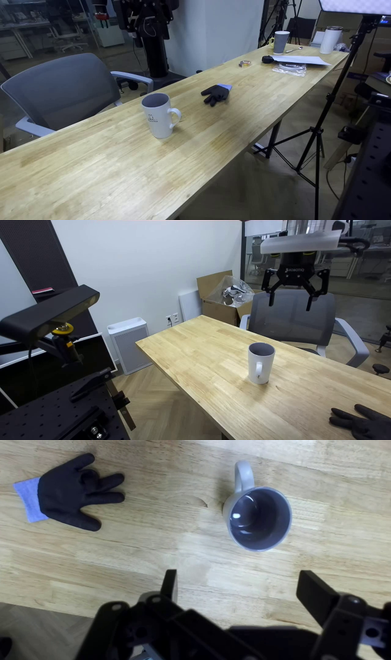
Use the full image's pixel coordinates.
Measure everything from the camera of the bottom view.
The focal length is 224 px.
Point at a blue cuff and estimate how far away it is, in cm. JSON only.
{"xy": [31, 499], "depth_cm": 40.4}
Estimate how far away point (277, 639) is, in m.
0.09
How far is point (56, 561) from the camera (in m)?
0.44
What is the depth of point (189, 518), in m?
0.42
